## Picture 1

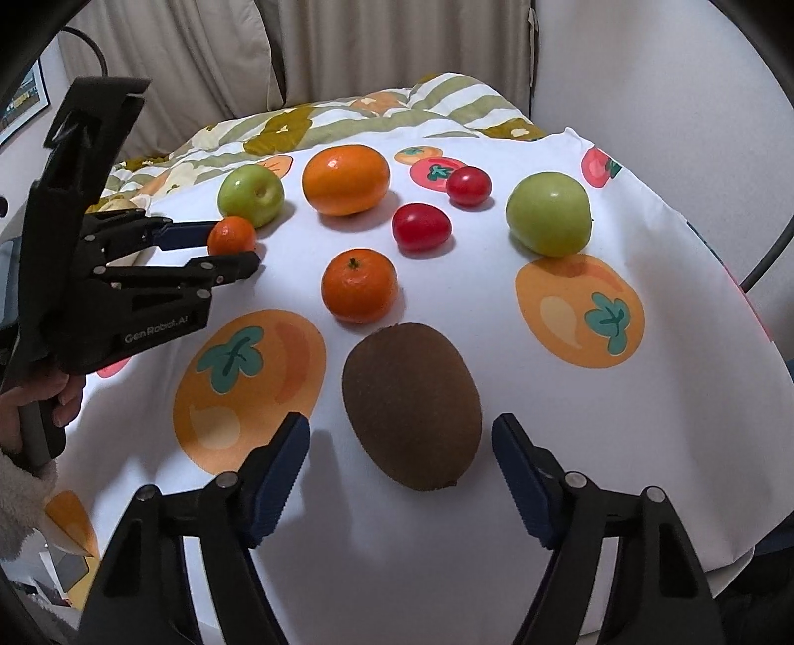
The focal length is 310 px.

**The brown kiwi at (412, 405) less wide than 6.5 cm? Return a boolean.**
True

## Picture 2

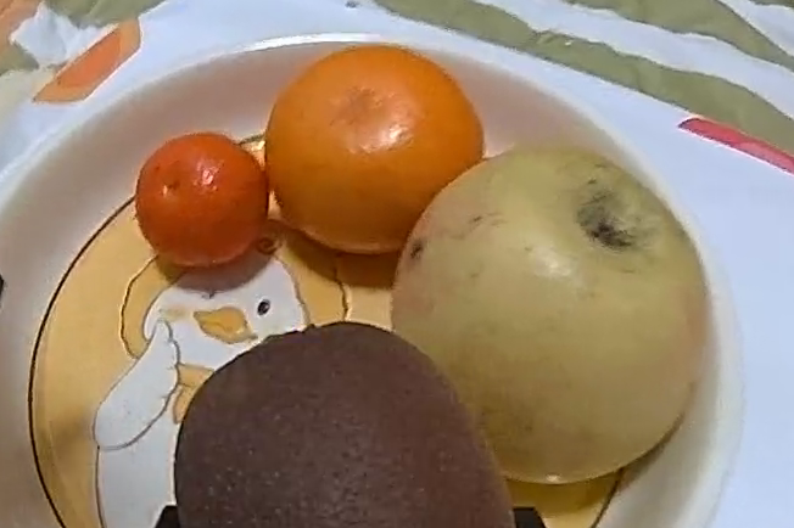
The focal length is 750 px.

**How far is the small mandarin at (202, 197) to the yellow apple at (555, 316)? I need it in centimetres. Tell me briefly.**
Looks like 9.7 cm.

